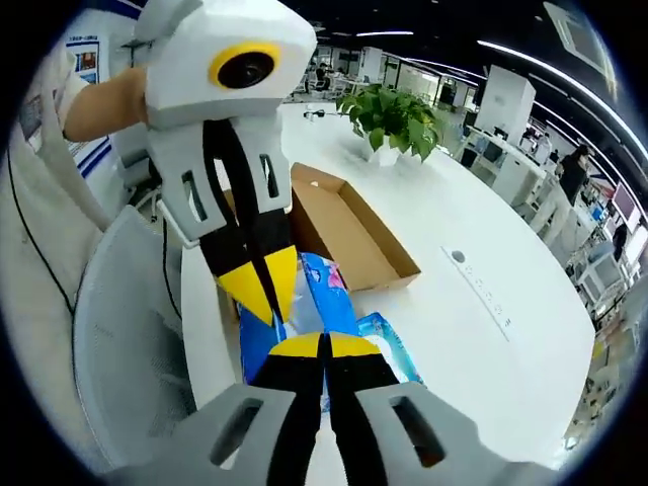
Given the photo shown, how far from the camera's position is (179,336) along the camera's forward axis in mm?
296

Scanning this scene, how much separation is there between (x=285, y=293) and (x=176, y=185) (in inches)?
3.34

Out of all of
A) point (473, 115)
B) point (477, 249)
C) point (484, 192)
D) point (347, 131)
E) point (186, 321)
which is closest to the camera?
point (186, 321)

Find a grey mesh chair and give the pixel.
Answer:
(127, 324)

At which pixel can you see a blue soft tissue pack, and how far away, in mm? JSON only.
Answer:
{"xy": [322, 289], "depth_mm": 151}

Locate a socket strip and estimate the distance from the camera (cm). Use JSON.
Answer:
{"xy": [481, 284], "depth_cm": 38.7}

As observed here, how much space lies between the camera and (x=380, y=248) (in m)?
0.41

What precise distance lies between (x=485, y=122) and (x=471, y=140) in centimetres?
118.0

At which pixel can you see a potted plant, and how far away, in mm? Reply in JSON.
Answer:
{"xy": [390, 116], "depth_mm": 549}

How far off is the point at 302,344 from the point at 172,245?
42.5 cm

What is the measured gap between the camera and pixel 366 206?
0.46m

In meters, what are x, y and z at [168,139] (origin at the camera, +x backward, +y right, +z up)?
(-0.074, -0.076, 0.048)

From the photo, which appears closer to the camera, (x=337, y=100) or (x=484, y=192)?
(x=337, y=100)

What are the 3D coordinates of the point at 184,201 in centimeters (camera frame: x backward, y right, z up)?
(-8.6, -6.7, 1.8)

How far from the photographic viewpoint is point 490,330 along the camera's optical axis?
1.004 feet

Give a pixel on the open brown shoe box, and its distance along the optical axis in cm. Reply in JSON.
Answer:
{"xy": [349, 233], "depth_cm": 39.8}

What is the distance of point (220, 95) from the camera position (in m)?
0.07

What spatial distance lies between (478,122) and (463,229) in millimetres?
5217

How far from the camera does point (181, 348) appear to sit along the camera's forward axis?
282 mm

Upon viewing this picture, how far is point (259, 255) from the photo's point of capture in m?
0.11

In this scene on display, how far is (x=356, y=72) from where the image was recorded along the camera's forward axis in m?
5.11

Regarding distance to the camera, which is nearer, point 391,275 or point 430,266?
point 391,275
